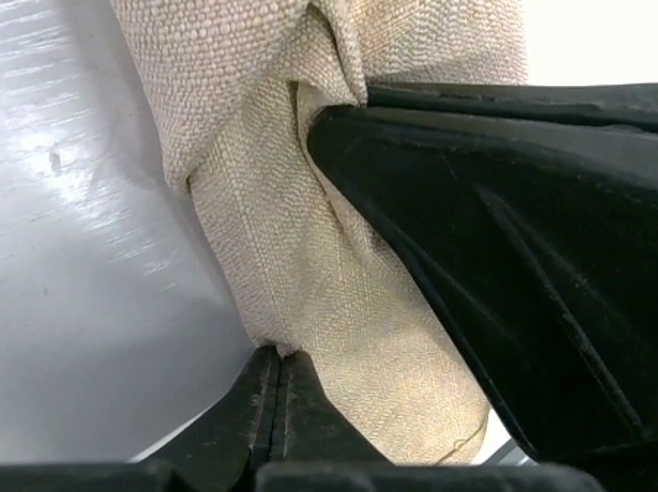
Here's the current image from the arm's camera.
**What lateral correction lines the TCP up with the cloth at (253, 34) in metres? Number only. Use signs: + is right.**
-0.002

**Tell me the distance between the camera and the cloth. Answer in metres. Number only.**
0.087

